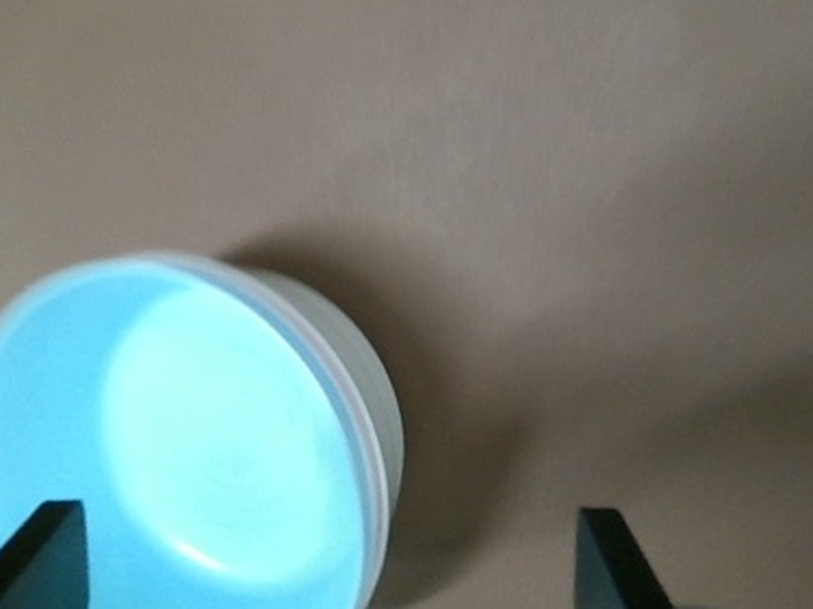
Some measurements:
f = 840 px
[request] What is the distance between the camera and the plain white plastic bowl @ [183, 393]?
[reply] 262 mm
[request] Which way must you shift to be aligned with the plain white plastic bowl: left or right?
[reply] left
